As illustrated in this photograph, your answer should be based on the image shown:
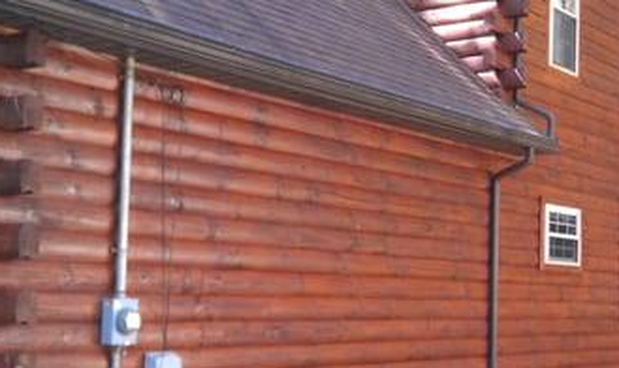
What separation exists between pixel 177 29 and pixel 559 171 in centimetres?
676

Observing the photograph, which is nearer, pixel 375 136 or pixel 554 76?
pixel 375 136

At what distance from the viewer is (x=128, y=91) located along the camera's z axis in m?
6.87

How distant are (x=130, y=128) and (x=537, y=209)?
6.20 meters

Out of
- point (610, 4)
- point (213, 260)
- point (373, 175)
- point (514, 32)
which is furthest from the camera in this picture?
point (610, 4)

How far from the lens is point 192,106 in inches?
291

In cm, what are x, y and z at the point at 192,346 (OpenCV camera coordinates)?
(-78, 109, 732)

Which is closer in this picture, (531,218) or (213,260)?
(213,260)

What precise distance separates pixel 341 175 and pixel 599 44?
20.0 ft

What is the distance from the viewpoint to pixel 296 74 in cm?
772

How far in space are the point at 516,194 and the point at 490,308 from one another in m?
1.37

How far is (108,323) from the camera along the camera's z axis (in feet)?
21.7

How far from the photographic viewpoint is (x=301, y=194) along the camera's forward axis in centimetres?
839

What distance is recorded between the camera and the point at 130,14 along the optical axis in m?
6.47

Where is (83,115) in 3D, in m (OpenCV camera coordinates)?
(-1.36, -0.41, 6.64)

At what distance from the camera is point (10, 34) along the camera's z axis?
6.26 meters

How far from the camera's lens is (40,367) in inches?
246

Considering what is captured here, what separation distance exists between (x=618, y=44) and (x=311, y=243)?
7323 millimetres

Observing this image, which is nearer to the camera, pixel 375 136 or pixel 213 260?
pixel 213 260

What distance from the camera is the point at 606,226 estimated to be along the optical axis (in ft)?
44.3

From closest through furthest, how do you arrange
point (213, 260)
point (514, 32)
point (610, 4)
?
point (213, 260)
point (514, 32)
point (610, 4)

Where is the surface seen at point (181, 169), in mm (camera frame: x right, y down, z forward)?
(-848, -93, 7287)

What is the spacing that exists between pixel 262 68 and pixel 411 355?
3.46 meters
